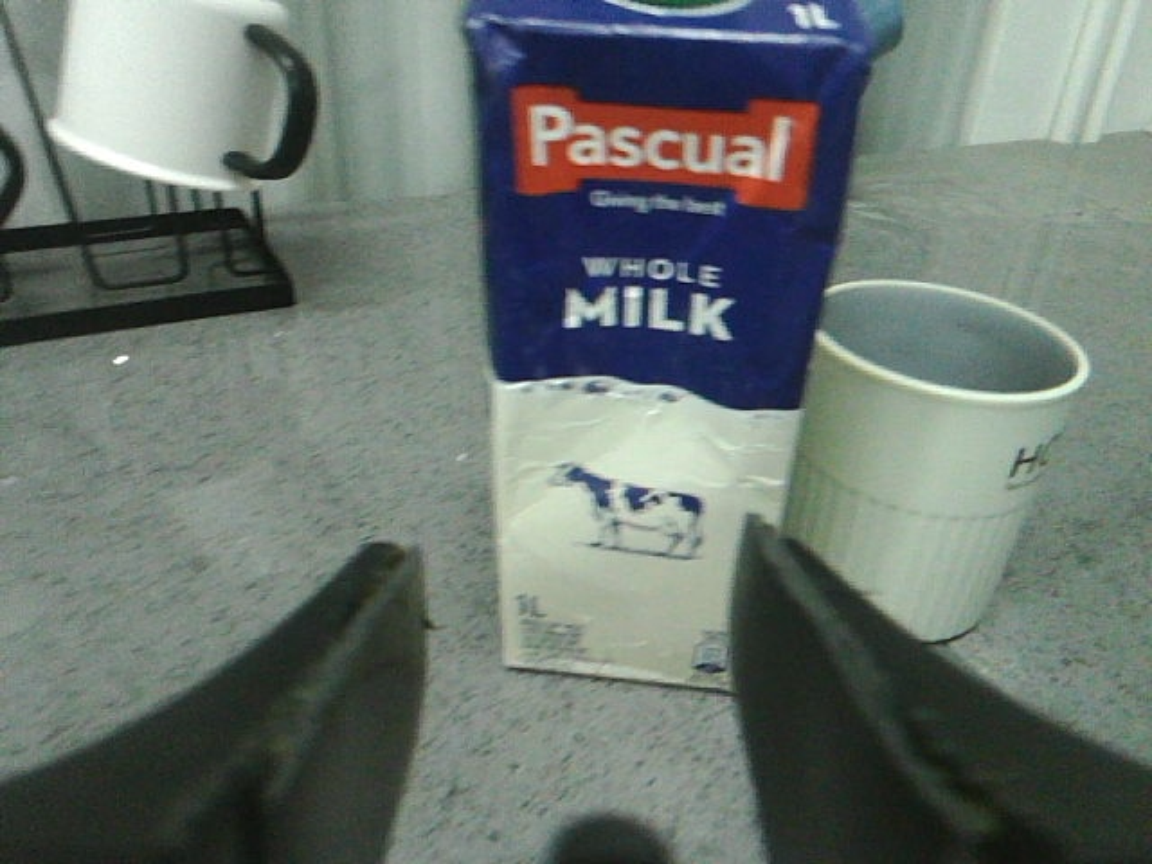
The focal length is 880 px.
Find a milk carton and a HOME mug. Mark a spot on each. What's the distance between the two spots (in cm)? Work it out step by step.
Milk carton: at (666, 143), depth ~ 16.8 cm
HOME mug: at (170, 98), depth ~ 36.8 cm
Difference across the image ~ 20.0 cm
Depth difference = 36.8 - 16.8 = 20.0 cm
Total distance = sqrt(difference across the image**2 + depth difference**2) = sqrt(20.0**2 + 20.0**2) = 28.3 cm
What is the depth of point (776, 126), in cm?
16.5
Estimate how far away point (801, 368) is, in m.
0.196
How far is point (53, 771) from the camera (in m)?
0.065
